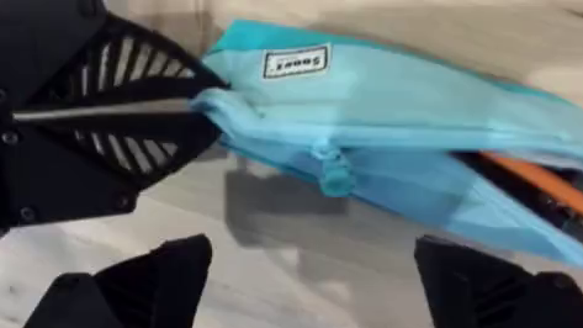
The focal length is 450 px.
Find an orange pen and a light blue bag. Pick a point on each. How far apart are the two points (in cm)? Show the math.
Orange pen: at (540, 185), depth ≈ 22.5 cm
Light blue bag: at (429, 117), depth ≈ 18.0 cm
Difference across the image ≈ 7.1 cm
Depth difference = 22.5 - 18.0 = 4.5 cm
Distance = sqrt(difference across the image^2 + depth difference^2) = sqrt(7.1^2 + 4.5^2) = 8.4 cm
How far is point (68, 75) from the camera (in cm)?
17.8
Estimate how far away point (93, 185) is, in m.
0.184
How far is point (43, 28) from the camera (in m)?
0.167
